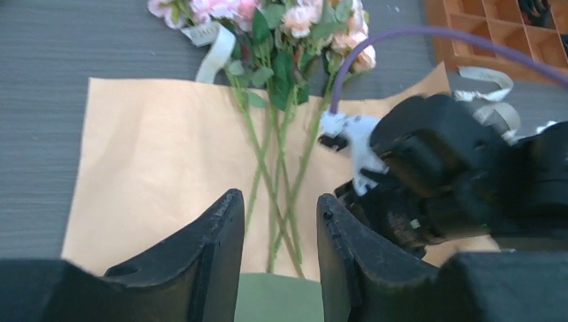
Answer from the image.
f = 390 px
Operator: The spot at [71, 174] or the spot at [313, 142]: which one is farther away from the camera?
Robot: Of the spot at [71, 174] and the spot at [313, 142], the one sitting further away is the spot at [313, 142].
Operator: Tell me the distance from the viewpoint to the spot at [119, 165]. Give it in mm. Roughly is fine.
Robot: Looking through the camera, the spot at [119, 165] is about 475 mm away.
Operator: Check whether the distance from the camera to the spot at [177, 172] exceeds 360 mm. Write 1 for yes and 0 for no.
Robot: 1
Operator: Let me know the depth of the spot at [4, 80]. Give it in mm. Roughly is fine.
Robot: The spot at [4, 80] lies at roughly 472 mm from the camera.
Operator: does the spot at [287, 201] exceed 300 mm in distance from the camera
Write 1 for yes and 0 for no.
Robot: 1
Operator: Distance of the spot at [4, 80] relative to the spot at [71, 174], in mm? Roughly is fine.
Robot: Between the spot at [71, 174] and the spot at [4, 80], the distance is 148 mm.
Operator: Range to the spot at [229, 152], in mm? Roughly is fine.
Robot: The estimated depth of the spot at [229, 152] from the camera is 518 mm.
